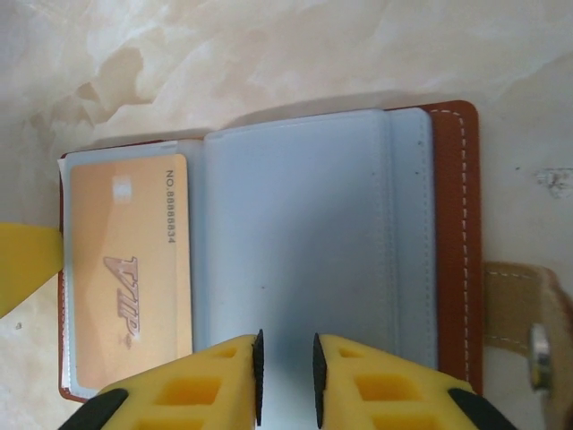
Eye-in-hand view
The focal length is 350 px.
Operator: How far are the orange credit card located at <130, 270> and point <566, 193> from each other?
[a] 0.205 m
[b] 0.320 m
[c] 0.131 m
[d] 0.084 m
Robot: c
Operator: What's the camera's distance to the orange credit card located at <130, 270>?
[a] 0.256 m
[b] 0.367 m
[c] 0.178 m
[d] 0.124 m
Robot: d
Operator: From the camera, how far is the pale sleeves located at <295, 233>?
[a] 0.100 m
[b] 0.026 m
[c] 0.051 m
[d] 0.013 m
Robot: a
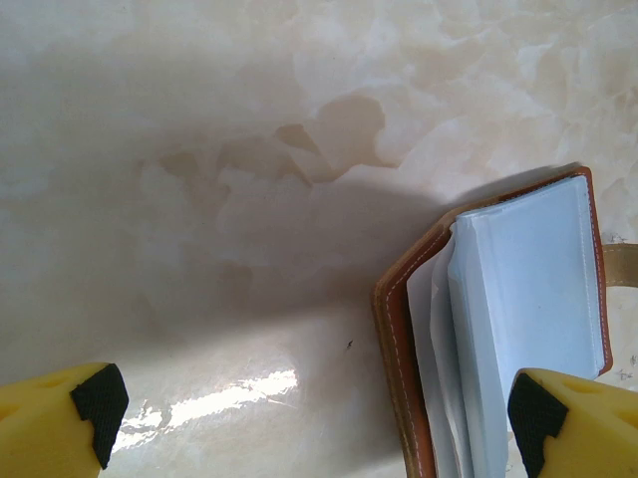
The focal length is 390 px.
Operator: How far are the bright glare located at <239, 388> and point <298, 296> from each other?
[a] 0.065 m
[b] 0.035 m
Robot: b
Operator: What's the camera's distance to the bright glare located at <239, 388>?
[a] 0.230 m
[b] 0.127 m
Robot: b
Operator: From the camera, how far is point <282, 430>?
[a] 0.232 m
[b] 0.134 m
[c] 0.077 m
Robot: b
